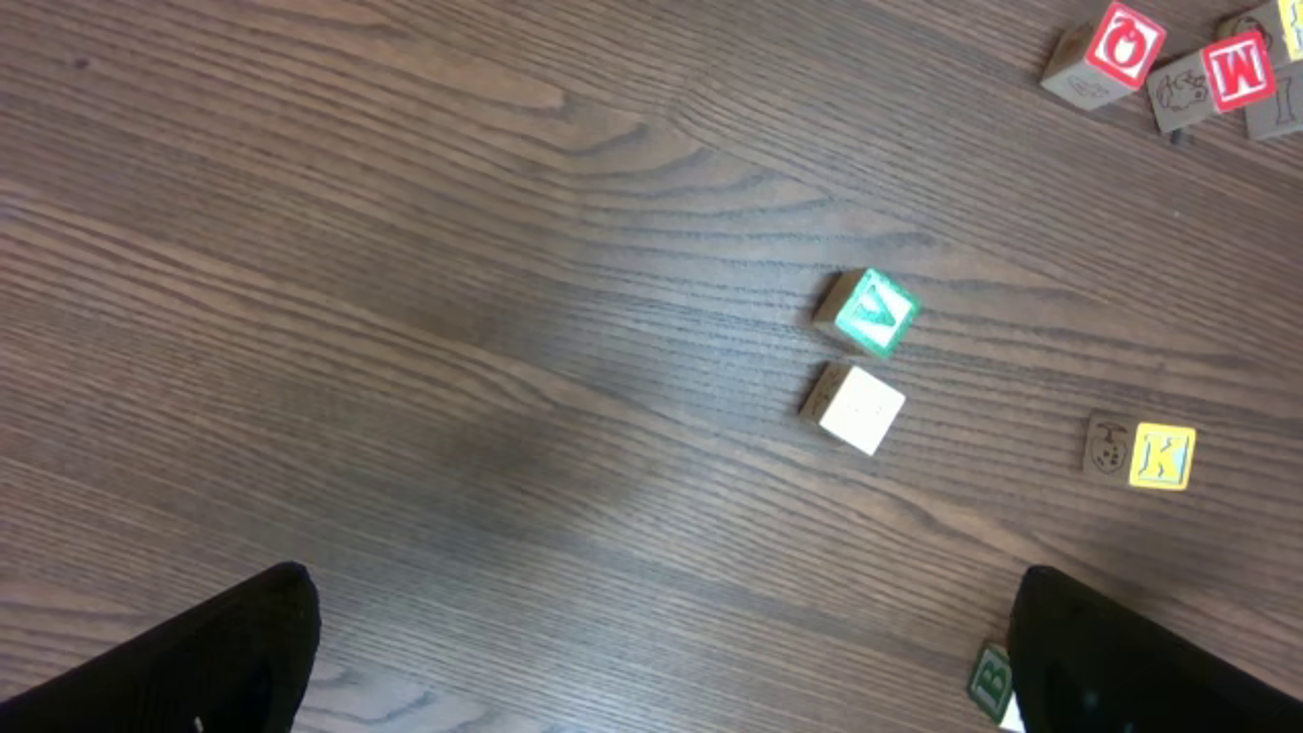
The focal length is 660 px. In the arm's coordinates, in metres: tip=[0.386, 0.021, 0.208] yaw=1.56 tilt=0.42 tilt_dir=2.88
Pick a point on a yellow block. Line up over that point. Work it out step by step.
Yellow block: at (1165, 440)
Going straight down, the gripper lands at: (601, 418)
Gap right in the picture ≈ 0.259 m
Gap up in the picture ≈ -0.008 m
Picture right, in the arm's axes = (cos(yaw), sin(yaw)) = (cos(1.56), sin(1.56)) = (0.011, 1.000)
Picture up, in the arm's axes = (-sin(yaw), cos(yaw)) = (-1.000, 0.011)
Move = gap right * picture right + gap up * picture up = 0.259 * (0.011, 1.000) + (-0.008) * (-1.000, 0.011) = (0.011, 0.259) m
Goal = tip + move = (0.386, 0.021) + (0.011, 0.259) = (0.397, 0.280) m
Length of the move = sqrt(0.011^2 + 0.259^2) = 0.259 m
Lined up before moving (within 0.02 m)? 0.259 >= 0.02, so no
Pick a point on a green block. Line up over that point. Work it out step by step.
Green block: at (988, 695)
Going straight down, the gripper lands at: (601, 418)
Gap right in the picture ≈ 0.184 m
Gap up in the picture ≈ -0.133 m
Picture right, in the arm's axes = (cos(yaw), sin(yaw)) = (cos(1.56), sin(1.56)) = (0.011, 1.000)
Picture up, in the arm's axes = (-sin(yaw), cos(yaw)) = (-1.000, 0.011)
Move = gap right * picture right + gap up * picture up = 0.184 * (0.011, 1.000) + (-0.133) * (-1.000, 0.011) = (0.135, 0.183) m
Goal = tip + move = (0.386, 0.021) + (0.135, 0.183) = (0.521, 0.204) m
Length of the move = sqrt(0.135^2 + 0.183^2) = 0.227 m
Lined up before moving (within 0.02 m)? 0.227 >= 0.02, so no
